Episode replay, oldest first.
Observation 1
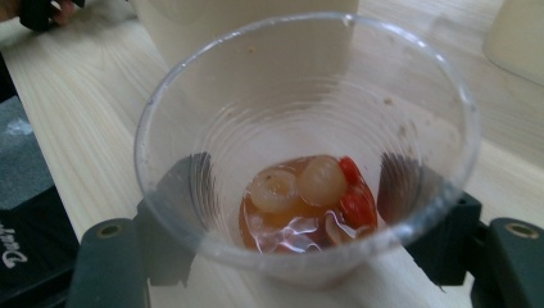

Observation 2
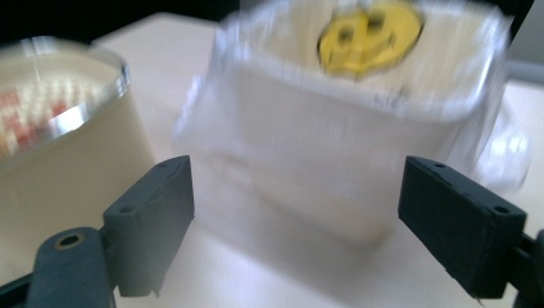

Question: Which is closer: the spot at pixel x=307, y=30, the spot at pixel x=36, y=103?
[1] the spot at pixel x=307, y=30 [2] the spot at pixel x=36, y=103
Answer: [2] the spot at pixel x=36, y=103

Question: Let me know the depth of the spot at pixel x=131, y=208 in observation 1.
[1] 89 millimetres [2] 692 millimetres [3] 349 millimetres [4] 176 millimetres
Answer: [4] 176 millimetres

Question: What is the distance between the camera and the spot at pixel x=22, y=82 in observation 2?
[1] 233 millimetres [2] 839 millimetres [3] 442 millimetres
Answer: [1] 233 millimetres

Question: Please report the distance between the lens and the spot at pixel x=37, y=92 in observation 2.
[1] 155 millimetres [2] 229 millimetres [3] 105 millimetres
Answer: [2] 229 millimetres

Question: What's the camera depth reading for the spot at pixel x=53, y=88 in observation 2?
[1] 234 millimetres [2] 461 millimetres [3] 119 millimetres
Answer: [1] 234 millimetres

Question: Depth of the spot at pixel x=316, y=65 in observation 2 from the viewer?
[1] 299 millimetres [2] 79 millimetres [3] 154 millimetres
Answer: [1] 299 millimetres

